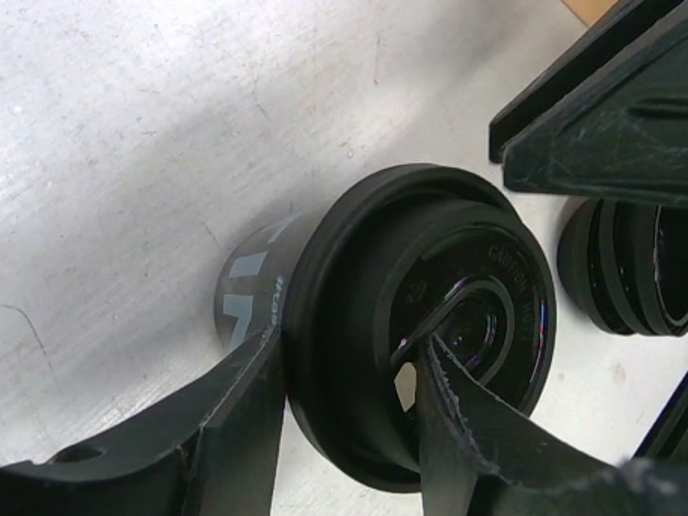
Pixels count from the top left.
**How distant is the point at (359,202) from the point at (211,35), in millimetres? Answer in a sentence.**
The distance separating the point at (211,35) and the point at (359,202) is roughly 121 mm.

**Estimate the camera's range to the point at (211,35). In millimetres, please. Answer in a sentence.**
From the viewpoint of this photo, the point at (211,35) is 225 mm away.

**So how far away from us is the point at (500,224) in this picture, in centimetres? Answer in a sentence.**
The point at (500,224) has a depth from the camera of 15.2 cm.

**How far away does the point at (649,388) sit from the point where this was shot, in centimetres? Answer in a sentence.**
Looking through the camera, the point at (649,388) is about 38.0 cm away.

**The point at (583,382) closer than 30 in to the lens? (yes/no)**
Yes.

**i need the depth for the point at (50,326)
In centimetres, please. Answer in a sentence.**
The point at (50,326) appears at a camera distance of 19.7 cm.

